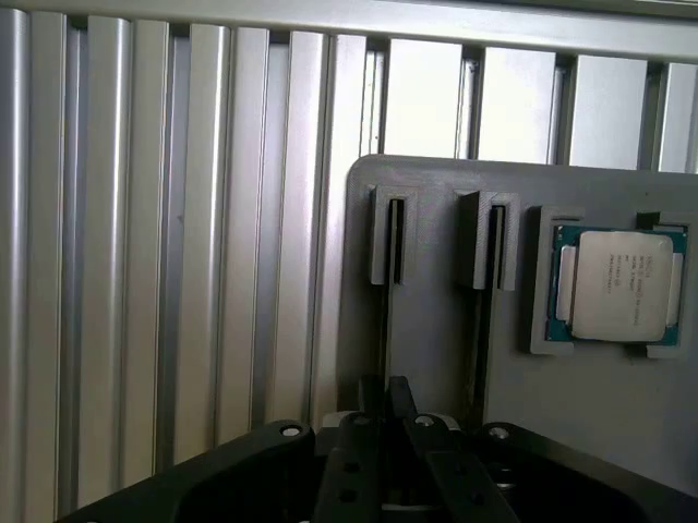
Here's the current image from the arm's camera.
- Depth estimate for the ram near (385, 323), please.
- 166mm
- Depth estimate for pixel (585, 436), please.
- 179mm
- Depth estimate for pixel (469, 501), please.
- 73mm
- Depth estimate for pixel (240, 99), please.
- 175mm
